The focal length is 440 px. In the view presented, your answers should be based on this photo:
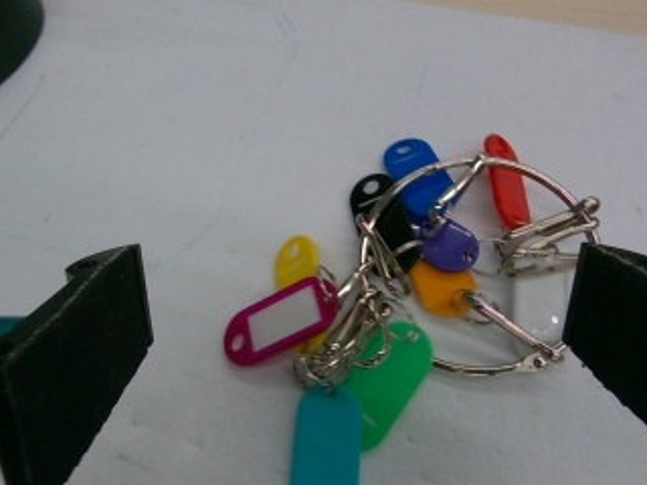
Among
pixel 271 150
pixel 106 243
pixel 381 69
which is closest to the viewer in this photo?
pixel 106 243

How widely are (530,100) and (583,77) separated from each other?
1.31 inches

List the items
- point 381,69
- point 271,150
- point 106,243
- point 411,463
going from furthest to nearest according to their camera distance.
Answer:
point 381,69 → point 271,150 → point 106,243 → point 411,463

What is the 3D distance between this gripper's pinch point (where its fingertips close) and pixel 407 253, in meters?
0.06

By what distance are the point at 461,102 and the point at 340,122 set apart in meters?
0.06

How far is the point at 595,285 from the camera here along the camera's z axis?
0.287 ft

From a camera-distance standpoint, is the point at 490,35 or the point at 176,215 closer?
the point at 176,215

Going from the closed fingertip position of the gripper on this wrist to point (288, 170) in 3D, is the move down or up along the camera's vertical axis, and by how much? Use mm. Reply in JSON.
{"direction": "up", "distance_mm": 40}

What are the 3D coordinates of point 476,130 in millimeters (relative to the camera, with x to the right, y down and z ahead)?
(72, -53, 211)

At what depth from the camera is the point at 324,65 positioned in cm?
23.6

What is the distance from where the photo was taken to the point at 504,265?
0.16 metres

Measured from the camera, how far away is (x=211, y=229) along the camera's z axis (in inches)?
7.46

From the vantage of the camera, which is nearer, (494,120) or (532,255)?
(532,255)

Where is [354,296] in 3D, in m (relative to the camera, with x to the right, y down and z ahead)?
(0.012, 0.020, 0.165)

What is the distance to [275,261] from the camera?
18.1cm

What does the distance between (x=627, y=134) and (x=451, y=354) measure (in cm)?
14.0

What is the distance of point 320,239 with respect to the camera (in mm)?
185

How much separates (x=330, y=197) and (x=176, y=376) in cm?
9.7

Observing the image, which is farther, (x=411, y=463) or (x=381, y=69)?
(x=381, y=69)

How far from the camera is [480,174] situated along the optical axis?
0.20 meters

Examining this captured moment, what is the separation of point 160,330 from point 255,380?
0.04 m

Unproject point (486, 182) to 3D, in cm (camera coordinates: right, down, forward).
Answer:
(7.1, -2.6, 19.4)

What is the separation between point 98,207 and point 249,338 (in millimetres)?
99

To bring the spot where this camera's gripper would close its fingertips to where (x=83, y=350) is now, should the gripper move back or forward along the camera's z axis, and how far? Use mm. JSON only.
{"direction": "back", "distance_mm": 43}

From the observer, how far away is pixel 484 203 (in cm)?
18.9

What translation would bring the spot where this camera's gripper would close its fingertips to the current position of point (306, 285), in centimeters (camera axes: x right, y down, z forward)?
(-1.1, 0.9, 4.4)

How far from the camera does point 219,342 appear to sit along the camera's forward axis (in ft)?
0.54
